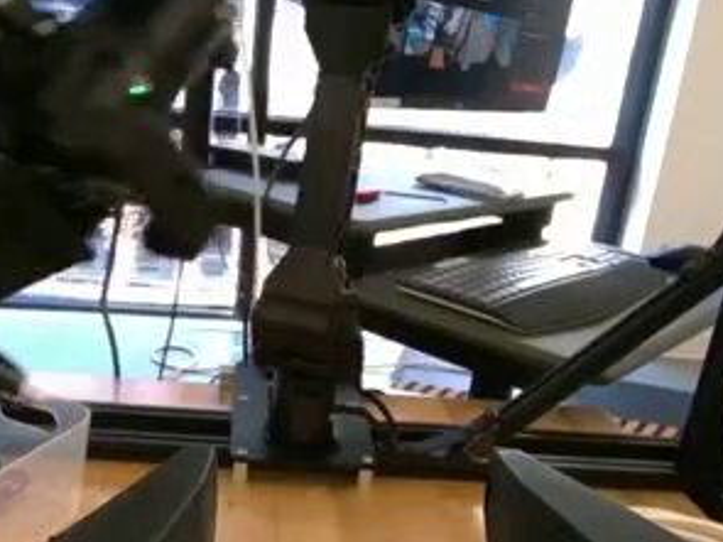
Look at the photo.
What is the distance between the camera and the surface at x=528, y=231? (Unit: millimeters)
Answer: 1360
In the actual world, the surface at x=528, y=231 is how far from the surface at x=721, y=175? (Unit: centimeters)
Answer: 239.5
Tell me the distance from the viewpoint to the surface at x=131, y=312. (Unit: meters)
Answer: 3.280
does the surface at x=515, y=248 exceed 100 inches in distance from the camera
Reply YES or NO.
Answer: NO
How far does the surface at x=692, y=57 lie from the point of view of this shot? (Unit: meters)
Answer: 3.314
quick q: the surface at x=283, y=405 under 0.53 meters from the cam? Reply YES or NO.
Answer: NO
